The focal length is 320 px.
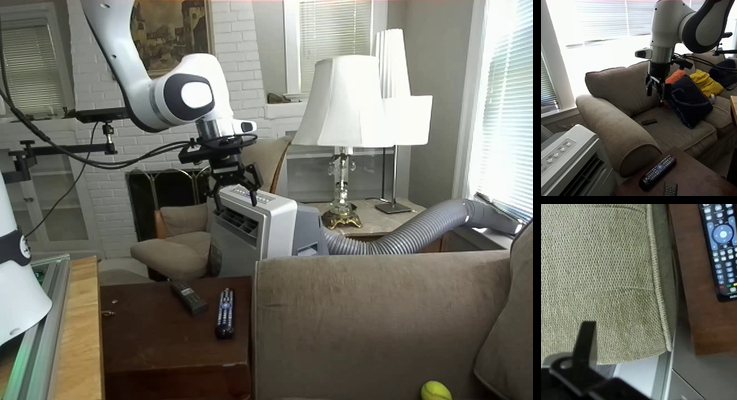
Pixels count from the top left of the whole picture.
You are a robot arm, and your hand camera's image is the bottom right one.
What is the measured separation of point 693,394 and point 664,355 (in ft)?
0.23

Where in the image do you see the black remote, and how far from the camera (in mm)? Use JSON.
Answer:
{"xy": [719, 227], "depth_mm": 445}

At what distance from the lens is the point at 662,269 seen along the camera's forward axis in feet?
1.36

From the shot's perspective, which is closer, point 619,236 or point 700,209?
point 619,236

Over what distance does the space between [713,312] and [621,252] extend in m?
0.22

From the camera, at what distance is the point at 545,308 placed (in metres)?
0.39

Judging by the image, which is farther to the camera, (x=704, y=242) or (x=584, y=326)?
(x=704, y=242)

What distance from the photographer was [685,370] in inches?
20.29

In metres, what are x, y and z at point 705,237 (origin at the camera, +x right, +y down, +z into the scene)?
(0.094, -0.092, 0.456)

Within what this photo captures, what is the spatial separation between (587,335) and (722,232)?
0.36m

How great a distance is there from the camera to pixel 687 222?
46.7cm

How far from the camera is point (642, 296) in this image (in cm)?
38.7

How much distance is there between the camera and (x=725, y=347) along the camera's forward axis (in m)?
0.55

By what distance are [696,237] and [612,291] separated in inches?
6.77

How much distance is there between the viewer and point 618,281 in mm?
379

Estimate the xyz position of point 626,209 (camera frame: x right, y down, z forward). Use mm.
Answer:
(-16, -115, 388)

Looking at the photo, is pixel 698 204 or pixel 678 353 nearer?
pixel 698 204

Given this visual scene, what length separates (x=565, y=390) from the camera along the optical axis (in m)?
0.11
